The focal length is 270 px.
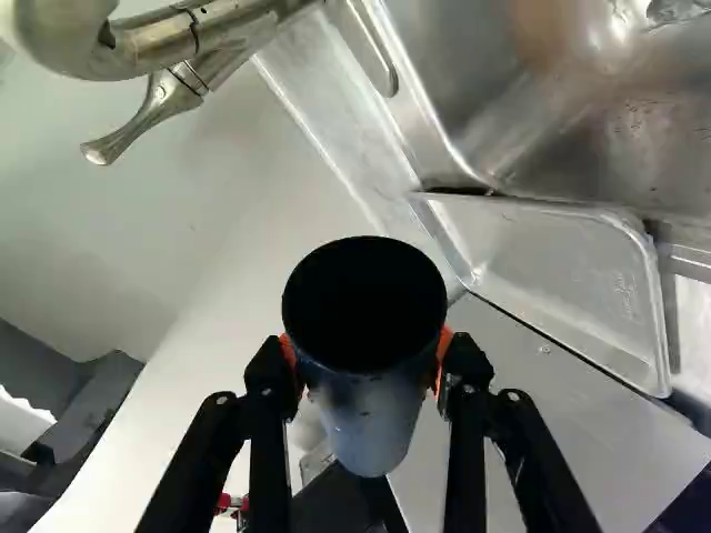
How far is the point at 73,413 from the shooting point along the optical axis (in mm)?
292

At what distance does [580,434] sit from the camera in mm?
280

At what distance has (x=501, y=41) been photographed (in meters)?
0.265

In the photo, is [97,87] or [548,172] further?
[97,87]

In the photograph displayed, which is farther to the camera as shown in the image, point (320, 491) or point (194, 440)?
point (320, 491)

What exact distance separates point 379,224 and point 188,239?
28.7cm

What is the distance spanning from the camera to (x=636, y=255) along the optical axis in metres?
0.184

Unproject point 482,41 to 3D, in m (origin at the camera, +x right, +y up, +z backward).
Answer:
(0.116, 0.237, -0.262)

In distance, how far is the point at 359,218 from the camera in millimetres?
456

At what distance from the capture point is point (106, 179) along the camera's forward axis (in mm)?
328

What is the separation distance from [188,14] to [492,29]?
0.269m

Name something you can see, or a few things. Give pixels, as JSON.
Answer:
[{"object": "dark cup", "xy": [372, 428]}]

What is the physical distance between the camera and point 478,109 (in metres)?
0.285

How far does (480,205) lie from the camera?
30.8cm

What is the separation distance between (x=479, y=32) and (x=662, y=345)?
33.3 cm

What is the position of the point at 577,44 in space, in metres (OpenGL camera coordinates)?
(0.219, 0.244, -0.268)

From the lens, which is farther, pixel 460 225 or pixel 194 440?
pixel 460 225

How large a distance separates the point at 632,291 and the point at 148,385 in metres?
0.641
